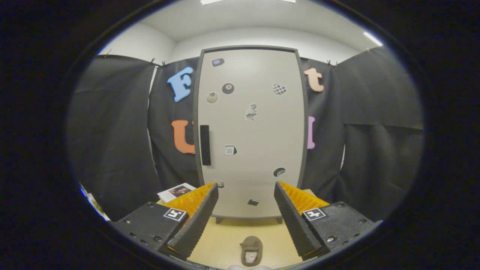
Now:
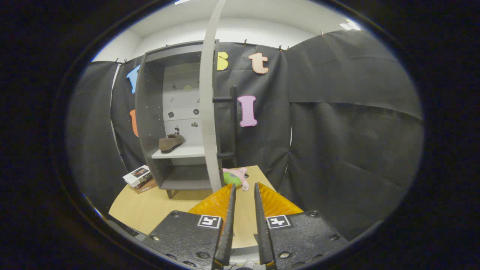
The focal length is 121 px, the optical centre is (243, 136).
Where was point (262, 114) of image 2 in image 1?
[319, 137]
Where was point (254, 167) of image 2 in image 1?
[307, 190]
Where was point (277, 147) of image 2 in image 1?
[329, 170]
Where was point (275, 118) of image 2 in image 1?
[331, 140]
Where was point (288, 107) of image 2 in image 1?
[342, 128]
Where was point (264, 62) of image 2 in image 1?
[319, 79]
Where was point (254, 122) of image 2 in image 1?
[312, 145]
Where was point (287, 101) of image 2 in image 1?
[340, 122]
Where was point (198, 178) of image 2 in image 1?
hidden
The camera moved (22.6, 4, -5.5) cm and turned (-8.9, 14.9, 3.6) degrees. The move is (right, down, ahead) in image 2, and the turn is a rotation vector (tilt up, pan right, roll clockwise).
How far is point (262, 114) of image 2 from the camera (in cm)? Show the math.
Same point in image 1: (319, 137)
Lens distortion: too large to triangulate
Depth: about 103.5 cm
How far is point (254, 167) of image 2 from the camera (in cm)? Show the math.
Same point in image 1: (307, 190)
Lens distortion: too large to triangulate
Depth: about 107.9 cm
